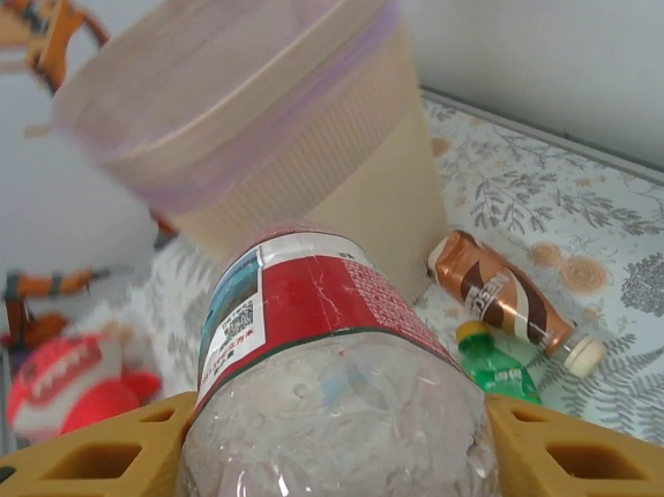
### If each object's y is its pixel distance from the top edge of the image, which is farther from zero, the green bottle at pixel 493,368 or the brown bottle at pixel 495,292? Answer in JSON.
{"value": "the green bottle"}

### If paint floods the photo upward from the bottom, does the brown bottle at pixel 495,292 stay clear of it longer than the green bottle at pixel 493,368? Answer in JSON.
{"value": "yes"}

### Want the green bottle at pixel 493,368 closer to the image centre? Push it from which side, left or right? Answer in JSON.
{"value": "right"}

